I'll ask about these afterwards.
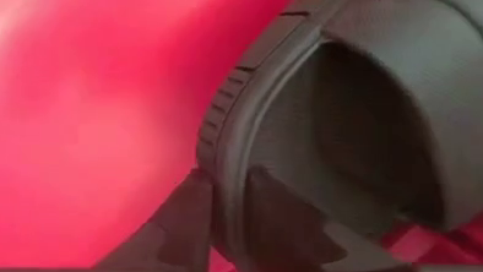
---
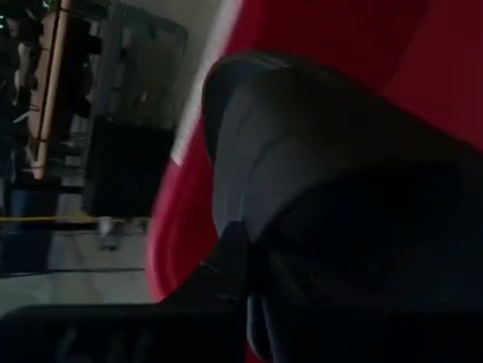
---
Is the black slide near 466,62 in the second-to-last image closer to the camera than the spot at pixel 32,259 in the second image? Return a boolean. True
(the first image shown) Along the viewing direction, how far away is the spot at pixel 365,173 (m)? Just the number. 0.145
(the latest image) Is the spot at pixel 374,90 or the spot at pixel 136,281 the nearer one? spot at pixel 374,90
